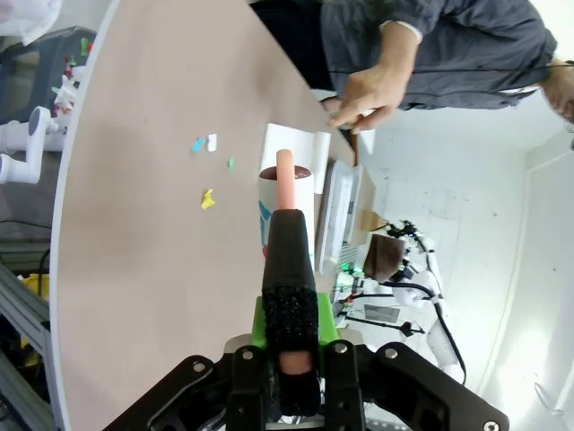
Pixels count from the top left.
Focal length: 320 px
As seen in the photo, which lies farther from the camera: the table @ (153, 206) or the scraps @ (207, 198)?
the scraps
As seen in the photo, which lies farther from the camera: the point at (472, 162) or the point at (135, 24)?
the point at (472, 162)
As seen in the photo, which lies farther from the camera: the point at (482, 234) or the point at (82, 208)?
the point at (482, 234)
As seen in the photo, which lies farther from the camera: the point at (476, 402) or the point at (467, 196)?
the point at (467, 196)
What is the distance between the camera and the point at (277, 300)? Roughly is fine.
11 cm
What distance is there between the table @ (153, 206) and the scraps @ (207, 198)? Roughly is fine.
10 cm
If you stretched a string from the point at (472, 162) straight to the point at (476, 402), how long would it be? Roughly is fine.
435 cm
